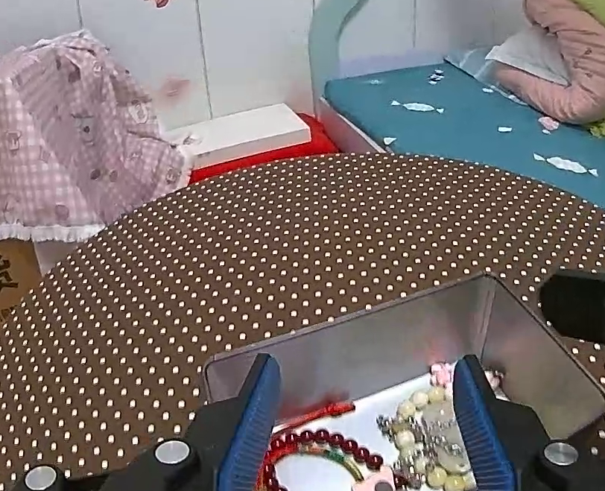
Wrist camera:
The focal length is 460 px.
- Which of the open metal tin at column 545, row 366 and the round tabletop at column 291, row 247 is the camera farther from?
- The round tabletop.
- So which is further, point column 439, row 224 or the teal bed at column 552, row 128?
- The teal bed at column 552, row 128.
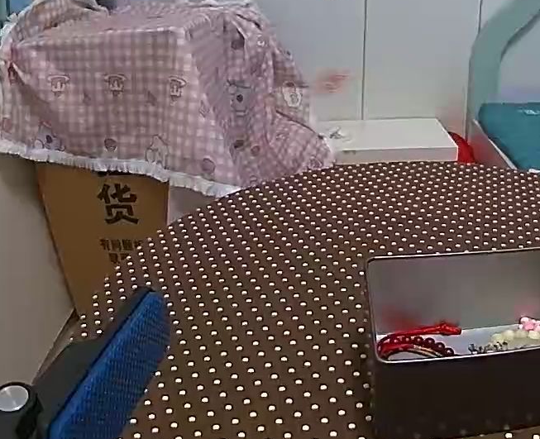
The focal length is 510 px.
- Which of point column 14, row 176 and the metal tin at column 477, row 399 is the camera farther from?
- Point column 14, row 176.
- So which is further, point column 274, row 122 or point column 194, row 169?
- Point column 274, row 122.
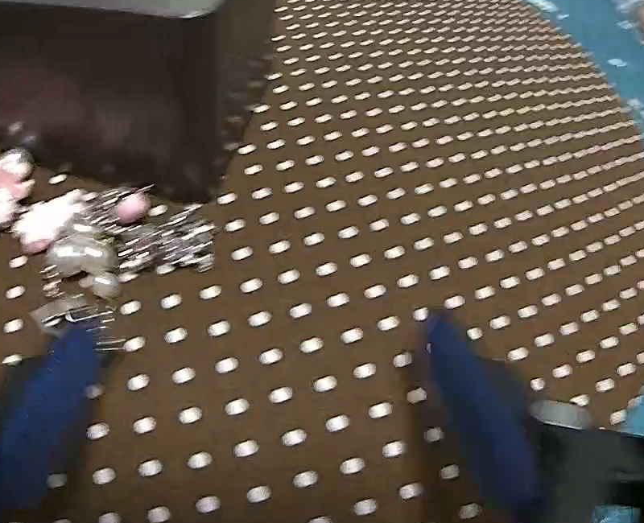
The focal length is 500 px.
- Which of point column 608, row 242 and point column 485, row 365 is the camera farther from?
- Point column 608, row 242.
